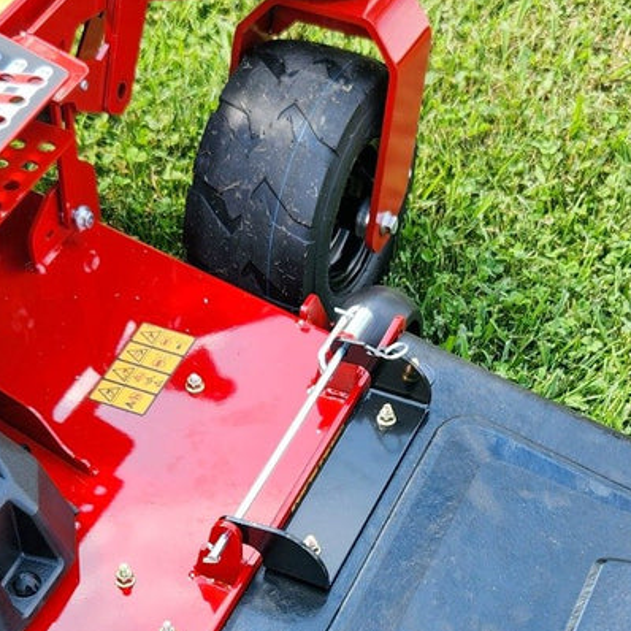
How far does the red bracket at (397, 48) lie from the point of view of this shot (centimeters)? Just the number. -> 235.5
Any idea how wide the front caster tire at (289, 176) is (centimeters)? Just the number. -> 18.3
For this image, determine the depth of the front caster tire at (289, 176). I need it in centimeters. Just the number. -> 235.5
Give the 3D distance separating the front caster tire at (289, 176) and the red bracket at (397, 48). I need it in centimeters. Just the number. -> 17.2
